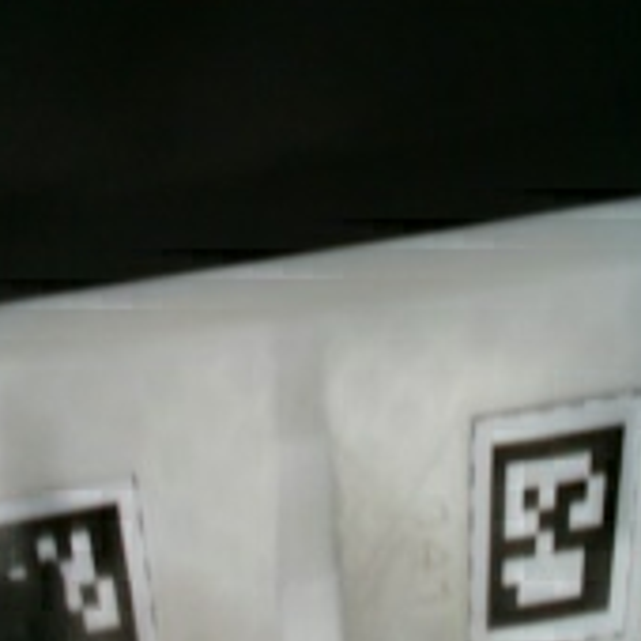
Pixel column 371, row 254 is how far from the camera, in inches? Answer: 3.5
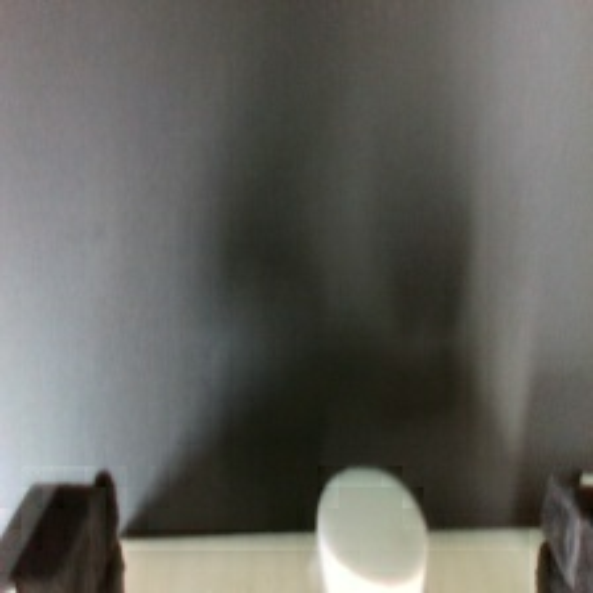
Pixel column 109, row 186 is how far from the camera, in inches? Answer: 3.6
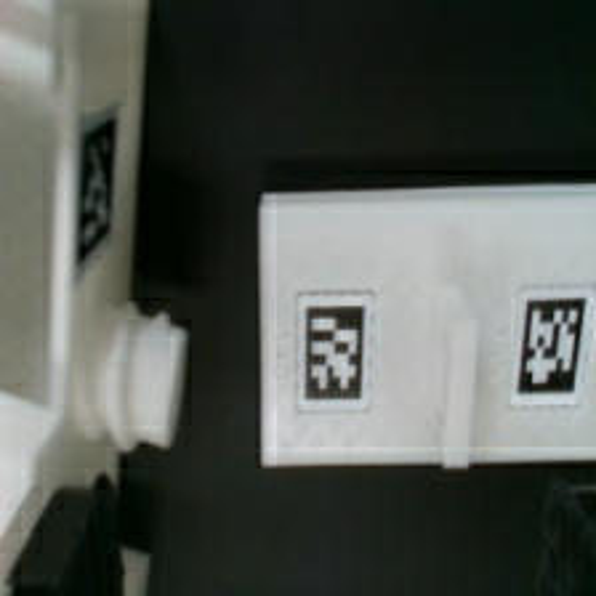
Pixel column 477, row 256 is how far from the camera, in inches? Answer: 5.4
